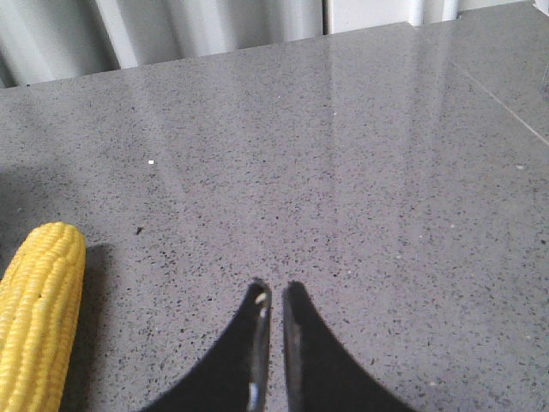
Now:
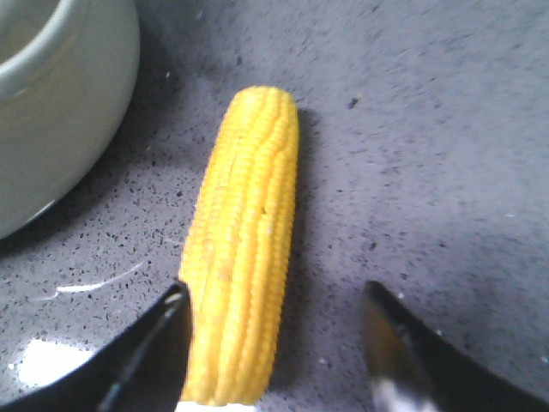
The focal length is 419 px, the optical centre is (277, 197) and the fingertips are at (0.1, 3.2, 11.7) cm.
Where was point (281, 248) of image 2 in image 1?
[56, 322]
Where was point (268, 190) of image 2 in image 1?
[45, 281]
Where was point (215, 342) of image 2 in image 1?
out of view
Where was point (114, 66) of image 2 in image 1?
out of view
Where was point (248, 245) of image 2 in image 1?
[22, 320]
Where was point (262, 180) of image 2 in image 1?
[40, 276]
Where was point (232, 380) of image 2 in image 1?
out of view
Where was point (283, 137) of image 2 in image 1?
[64, 249]
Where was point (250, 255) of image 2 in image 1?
[23, 327]
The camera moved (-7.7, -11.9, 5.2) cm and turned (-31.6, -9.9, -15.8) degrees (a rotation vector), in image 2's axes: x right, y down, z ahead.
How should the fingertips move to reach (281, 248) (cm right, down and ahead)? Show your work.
Match in image 1: (56, 322)
Lens distortion: small
Corrected for the turn = (56, 322) rotated by (31.6, 9.9, 15.8) degrees = (145, 33)
Disparity in y = 33 − 248 = -215 px
Pixels from centre = 33 − 197 = -164 px
Depth = (focal length × move down − pixels from centre × move ahead) / disparity = (419 × (-11.9) − (-164) × 5.2) / (-215) = (-4986.1 − (-852.8)) / (-215) = -4133.3 / (-215) = 19.2 cm
Right of the camera = (x − centre x) × depth / focal length = (281 − 277) × 19.2 / 419 = 0.2 cm
Down from the camera = (y − centre y) × depth / focal length = (248 − 197) × 19.2 / 419 = 2.3 cm
Offset = (right, down, depth) − fingertips = (0.2, 2.3, 19.2) − (0.1, 3.2, 11.7) = (0.1, -0.9, 7.5) cm
Is that point where the fingertips would close? no
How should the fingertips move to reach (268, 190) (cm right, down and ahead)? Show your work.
Match in image 1: (45, 281)
Lens distortion: small
Corrected for the turn = (45, 281) rotated by (31.6, 9.9, 15.8) degrees = (137, -12)
Disparity in y = -12 − 190 = -202 px
Pixels from centre = -12 − 197 = -209 px
Depth = (focal length × move down − pixels from centre × move ahead) / disparity = (419 × (-11.9) − (-209) × 5.2) / (-202) = (-4986.1 − (-1086.8)) / (-202) = -3899.3 / (-202) = 19.3 cm
Right of the camera = (x − centre x) × depth / focal length = (268 − 277) × 19.3 / 419 = -0.4 cm
Down from the camera = (y − centre y) × depth / focal length = (190 − 197) × 19.3 / 419 = -0.3 cm
Offset = (right, down, depth) − fingertips = (-0.4, -0.3, 19.3) − (0.1, 3.2, 11.7) = (-0.5, -3.5, 7.6) cm
Is that point where the fingertips would close? no
